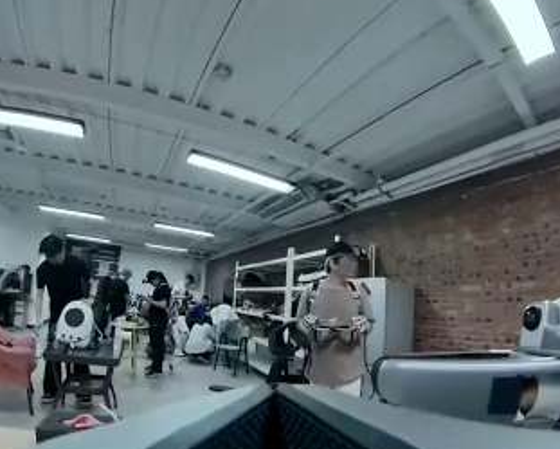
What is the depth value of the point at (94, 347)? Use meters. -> 2.01
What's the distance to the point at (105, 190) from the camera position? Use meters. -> 4.22
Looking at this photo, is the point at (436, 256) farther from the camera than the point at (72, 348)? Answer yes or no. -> Yes.
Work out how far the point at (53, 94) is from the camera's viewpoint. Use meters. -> 1.78
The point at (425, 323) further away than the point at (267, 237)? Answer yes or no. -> No.
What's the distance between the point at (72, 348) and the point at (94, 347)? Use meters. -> 0.21
